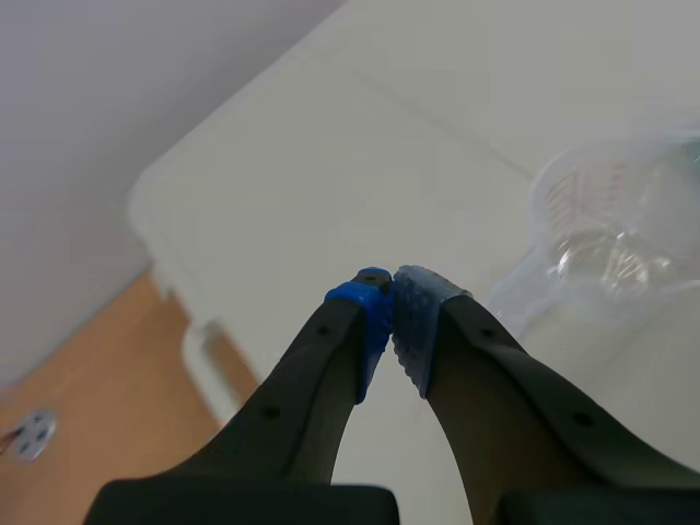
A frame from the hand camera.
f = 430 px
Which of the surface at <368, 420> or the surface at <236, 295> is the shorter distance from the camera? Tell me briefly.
The surface at <368, 420>.

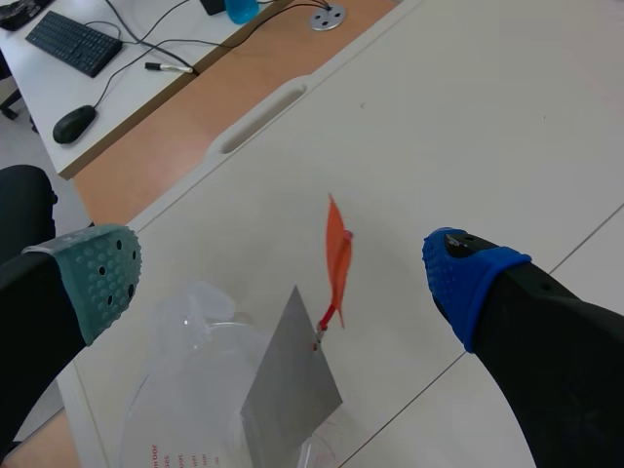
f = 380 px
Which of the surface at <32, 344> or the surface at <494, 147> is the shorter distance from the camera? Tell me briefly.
The surface at <32, 344>.

